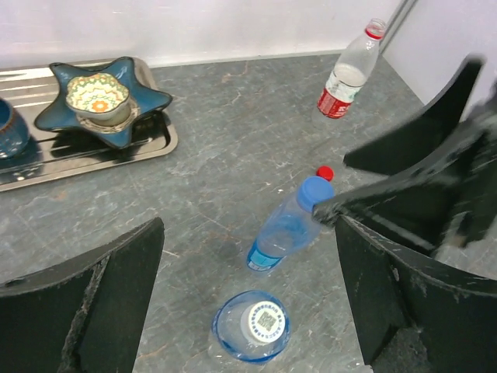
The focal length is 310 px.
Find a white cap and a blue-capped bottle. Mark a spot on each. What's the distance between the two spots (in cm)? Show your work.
White cap: pixel (266, 322), depth ≈ 22.7 cm
Blue-capped bottle: pixel (290, 229), depth ≈ 32.0 cm
Offset in the image plane ≈ 6.4 cm
Depth offset = 32.0 - 22.7 = 9.3 cm
Distance = √(offset in the image plane² + depth offset²) = √(6.4² + 9.3²) = 11.3 cm
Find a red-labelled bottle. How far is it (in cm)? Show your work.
Pixel: (354, 66)
Edge pixels: (338, 60), (368, 77)
Apparent size = √((368 - 338)² + (77 - 60)²) = 34 px
Actual size ≈ 6.0 cm
Depth = focal length · actual size / apparent size = 310 · 6.0 / 34 = 54.7 cm
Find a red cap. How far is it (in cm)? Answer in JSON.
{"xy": [324, 170], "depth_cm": 58.2}
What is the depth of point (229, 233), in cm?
48.4
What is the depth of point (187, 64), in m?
0.667
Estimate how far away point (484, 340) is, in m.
0.057
